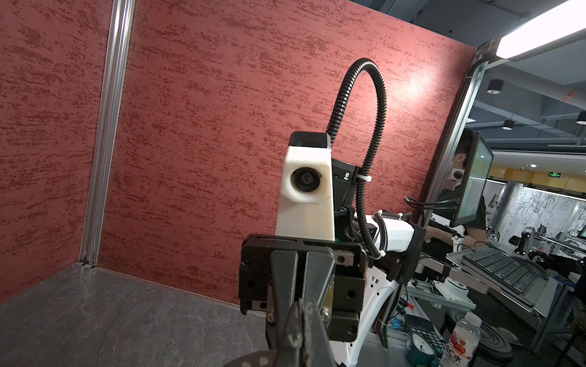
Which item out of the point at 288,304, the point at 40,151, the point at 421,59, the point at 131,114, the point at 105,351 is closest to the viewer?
the point at 288,304

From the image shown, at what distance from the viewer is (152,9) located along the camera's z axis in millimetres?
676

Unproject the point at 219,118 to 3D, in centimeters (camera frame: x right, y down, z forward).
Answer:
(-22.4, -18.8, 72.1)

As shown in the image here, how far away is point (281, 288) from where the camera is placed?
0.15 meters

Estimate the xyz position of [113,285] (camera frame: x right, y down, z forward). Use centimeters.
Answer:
(-52.2, 27.6, 69.8)

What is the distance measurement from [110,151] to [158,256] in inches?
13.72

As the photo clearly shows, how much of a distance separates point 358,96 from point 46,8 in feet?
2.45

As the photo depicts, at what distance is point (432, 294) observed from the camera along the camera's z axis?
115.1 centimetres

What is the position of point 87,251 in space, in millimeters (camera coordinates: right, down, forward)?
(-661, 204, 777)

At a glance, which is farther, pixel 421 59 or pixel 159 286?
pixel 159 286

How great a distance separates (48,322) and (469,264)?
0.99 metres

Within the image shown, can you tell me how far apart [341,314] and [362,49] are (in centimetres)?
70.2

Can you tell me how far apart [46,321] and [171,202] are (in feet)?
1.19

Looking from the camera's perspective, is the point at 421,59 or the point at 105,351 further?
the point at 421,59

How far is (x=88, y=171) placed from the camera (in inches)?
28.33

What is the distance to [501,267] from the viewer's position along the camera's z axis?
58.0cm

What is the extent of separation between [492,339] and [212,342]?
1.48 m

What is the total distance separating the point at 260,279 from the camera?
0.610ft

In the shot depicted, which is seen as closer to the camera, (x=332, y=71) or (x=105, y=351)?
(x=105, y=351)

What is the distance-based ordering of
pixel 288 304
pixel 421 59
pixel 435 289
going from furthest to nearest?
1. pixel 435 289
2. pixel 421 59
3. pixel 288 304

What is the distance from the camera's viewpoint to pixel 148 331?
1.939 ft

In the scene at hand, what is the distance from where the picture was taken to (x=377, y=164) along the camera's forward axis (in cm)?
73.1

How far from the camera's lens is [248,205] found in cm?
76.5
